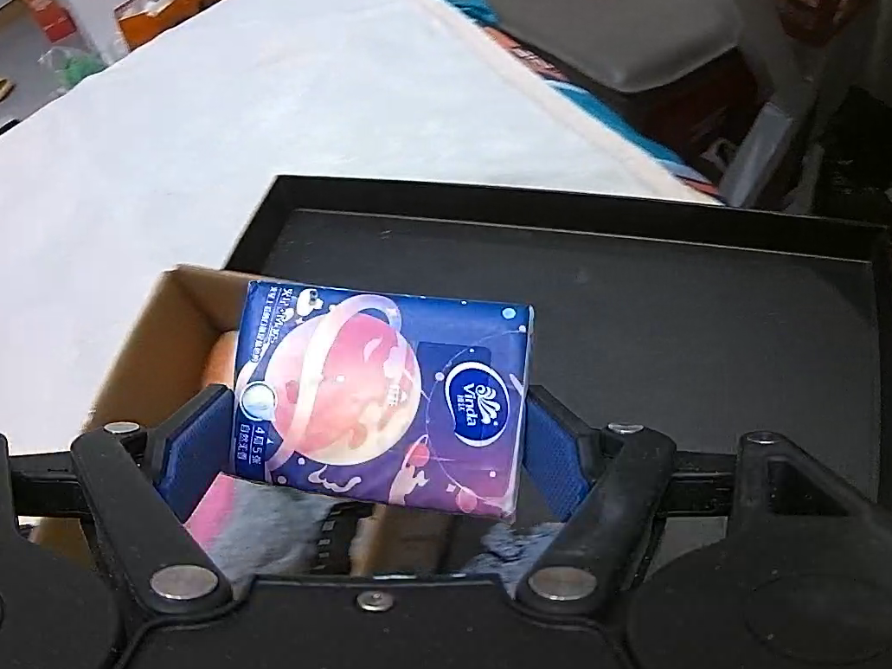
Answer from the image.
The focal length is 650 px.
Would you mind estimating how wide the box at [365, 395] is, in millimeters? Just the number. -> 42
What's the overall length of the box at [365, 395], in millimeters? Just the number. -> 59
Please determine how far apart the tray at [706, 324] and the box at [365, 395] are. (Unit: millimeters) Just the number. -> 280
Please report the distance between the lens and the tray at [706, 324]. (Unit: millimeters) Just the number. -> 329
